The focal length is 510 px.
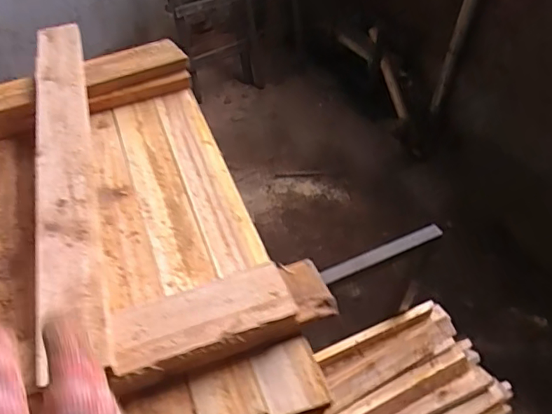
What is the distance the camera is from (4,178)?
0.538m

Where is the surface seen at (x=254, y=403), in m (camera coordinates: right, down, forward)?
(-0.018, 0.151, 0.401)

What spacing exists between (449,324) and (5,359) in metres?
1.422

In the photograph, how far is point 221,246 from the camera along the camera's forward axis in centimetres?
49.9

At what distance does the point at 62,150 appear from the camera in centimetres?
49.4

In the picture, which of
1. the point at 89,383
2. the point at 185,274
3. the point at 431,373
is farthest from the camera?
the point at 431,373

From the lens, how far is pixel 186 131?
1.960ft

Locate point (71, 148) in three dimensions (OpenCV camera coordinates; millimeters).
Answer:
(-210, -60, 497)

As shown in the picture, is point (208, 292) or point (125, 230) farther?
point (125, 230)

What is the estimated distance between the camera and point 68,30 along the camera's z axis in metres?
0.633

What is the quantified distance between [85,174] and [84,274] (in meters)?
0.119

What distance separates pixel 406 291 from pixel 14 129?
256.3cm

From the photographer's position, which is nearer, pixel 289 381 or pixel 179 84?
pixel 289 381

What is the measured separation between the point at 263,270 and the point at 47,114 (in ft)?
0.992

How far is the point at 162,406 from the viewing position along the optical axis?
393mm

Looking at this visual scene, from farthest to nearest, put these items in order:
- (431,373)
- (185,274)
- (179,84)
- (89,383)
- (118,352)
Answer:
(431,373) → (179,84) → (185,274) → (118,352) → (89,383)

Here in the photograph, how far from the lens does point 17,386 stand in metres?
0.228

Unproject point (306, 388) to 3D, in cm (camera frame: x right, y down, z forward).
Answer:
(2.2, 14.2, 41.4)

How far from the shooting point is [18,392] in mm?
227

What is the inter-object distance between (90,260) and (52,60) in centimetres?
32.4

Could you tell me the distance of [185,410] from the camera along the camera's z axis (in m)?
0.393

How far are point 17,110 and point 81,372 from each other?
0.441 metres

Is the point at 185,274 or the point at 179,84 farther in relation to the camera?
the point at 179,84
